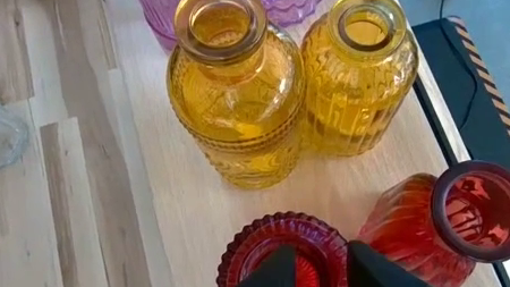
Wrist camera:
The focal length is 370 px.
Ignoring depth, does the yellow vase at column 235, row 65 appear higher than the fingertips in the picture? yes
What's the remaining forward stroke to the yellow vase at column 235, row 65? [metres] 0.047 m
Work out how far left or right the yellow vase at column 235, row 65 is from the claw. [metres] left: 0.029 m
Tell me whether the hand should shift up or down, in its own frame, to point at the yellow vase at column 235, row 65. up
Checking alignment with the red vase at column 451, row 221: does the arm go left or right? right
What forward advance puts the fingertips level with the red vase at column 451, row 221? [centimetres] 2.7 cm
